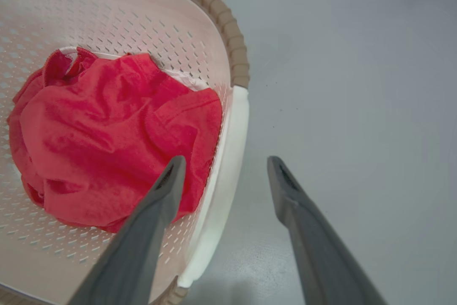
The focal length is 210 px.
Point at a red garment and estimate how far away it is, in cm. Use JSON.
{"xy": [105, 117], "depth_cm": 23.7}
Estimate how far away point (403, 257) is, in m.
0.260
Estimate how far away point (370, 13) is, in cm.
26.1
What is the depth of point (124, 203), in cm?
21.3
